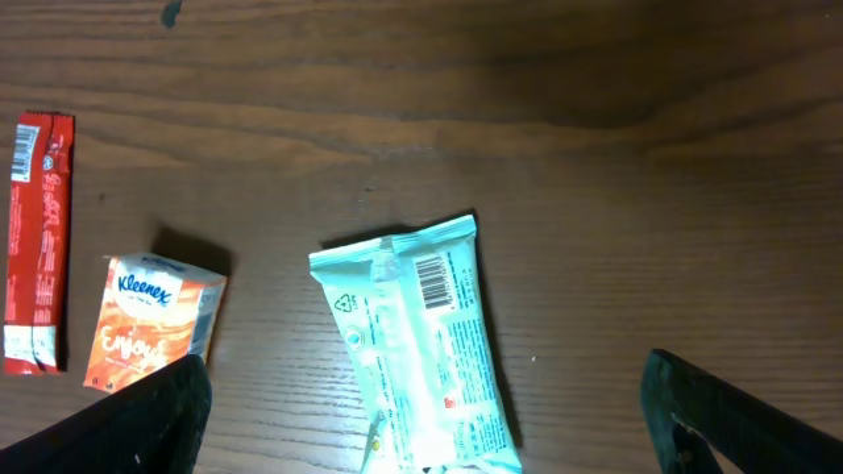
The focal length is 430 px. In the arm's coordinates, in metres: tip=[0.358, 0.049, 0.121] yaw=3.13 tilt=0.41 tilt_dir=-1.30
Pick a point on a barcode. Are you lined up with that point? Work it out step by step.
Barcode: pixel (431, 270)
Spot straight below the gripper: (447, 300)
Gap right in the picture ≈ -0.008 m
Gap up in the picture ≈ 0.014 m
Picture right, in the arm's axes = (cos(yaw), sin(yaw)) = (cos(3.13), sin(3.13)) = (-1.000, 0.012)
Picture up, in the arm's axes = (-sin(yaw), cos(yaw)) = (-0.012, -1.000)
Move = gap right · picture right + gap up · picture up = -0.008 · (-1.000, 0.012) + 0.014 · (-0.012, -1.000) = (0.008, -0.014) m
New position = tip + move = (0.358, 0.049) + (0.008, -0.014) = (0.366, 0.035) m
Distance to move = √(0.008² + (-0.014)²) = 0.016 m
Lined up (within 0.02 m)? 0.016 < 0.02, so yes
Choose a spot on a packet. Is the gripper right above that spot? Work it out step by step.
Packet: pixel (162, 295)
Spot straight below the gripper: (447, 300)
Gap right in the picture ≈ -0.141 m
Gap up in the picture ≈ 0.000 m
Picture right, in the arm's axes = (cos(yaw), sin(yaw)) = (cos(3.13), sin(3.13)) = (-1.000, 0.012)
Picture up, in the arm's axes = (-sin(yaw), cos(yaw)) = (-0.012, -1.000)
Move = gap right · picture right + gap up · picture up = -0.141 · (-1.000, 0.012) + 0.000 · (-0.012, -1.000) = (0.141, -0.002) m
New position = tip + move = (0.358, 0.049) + (0.141, -0.002) = (0.499, 0.047) m
Distance to move = √(0.141² + (-0.002)²) = 0.141 m
Lined up (within 0.02 m)? 0.141 ≥ 0.02, so no
